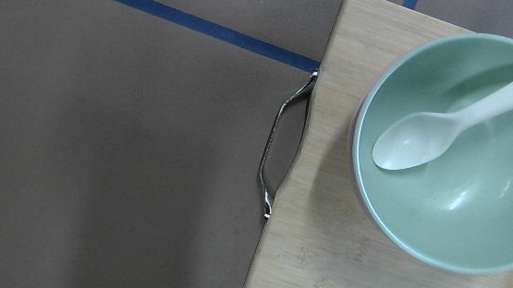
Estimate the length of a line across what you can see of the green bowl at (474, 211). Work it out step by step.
True size ≈ 13.2 cm
Edge pixels: (454, 36), (454, 270)
Size in the image = 270 - 36 = 234 px
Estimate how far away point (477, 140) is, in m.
0.29
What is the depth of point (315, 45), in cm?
31.8
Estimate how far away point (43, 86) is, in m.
0.31
